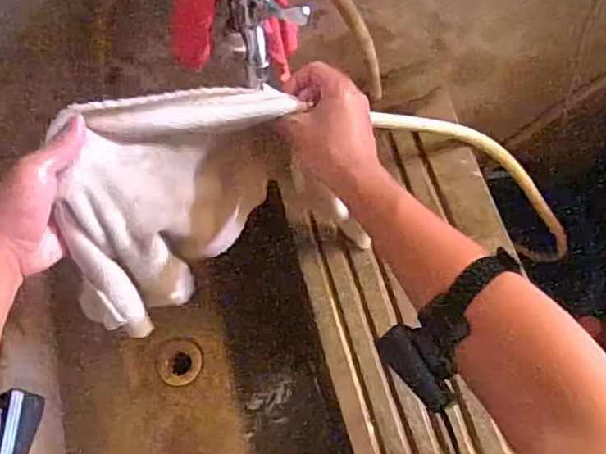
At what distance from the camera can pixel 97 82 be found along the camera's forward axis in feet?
2.32

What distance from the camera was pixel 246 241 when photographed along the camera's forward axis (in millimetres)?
949

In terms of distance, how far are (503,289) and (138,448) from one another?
0.67 metres

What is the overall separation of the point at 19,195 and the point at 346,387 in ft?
1.55

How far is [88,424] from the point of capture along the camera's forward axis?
34.53 inches

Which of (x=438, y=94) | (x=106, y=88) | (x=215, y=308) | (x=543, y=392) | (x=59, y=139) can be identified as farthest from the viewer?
(x=215, y=308)

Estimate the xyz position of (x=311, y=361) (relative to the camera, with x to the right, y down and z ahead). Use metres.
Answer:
(0.012, 0.209, 0.911)

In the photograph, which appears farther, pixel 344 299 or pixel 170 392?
pixel 170 392

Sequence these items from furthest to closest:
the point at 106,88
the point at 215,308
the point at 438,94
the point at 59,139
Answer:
the point at 215,308, the point at 438,94, the point at 106,88, the point at 59,139

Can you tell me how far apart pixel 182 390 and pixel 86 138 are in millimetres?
551

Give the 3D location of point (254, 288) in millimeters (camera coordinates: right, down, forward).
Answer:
(-78, 98, 941)

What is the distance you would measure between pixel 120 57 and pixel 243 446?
58.0cm

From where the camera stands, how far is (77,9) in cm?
65.7

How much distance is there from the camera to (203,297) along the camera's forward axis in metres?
0.94

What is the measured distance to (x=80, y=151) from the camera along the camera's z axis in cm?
45.9

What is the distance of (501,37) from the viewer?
833mm

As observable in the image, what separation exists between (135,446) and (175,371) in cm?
12.1

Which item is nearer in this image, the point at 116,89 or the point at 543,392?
the point at 543,392

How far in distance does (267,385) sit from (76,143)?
22.25 inches

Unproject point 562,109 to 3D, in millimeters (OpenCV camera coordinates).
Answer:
(475, -215, 1079)

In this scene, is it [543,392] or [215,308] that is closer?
[543,392]

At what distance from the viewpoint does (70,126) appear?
0.46m

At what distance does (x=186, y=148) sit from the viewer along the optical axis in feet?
1.75
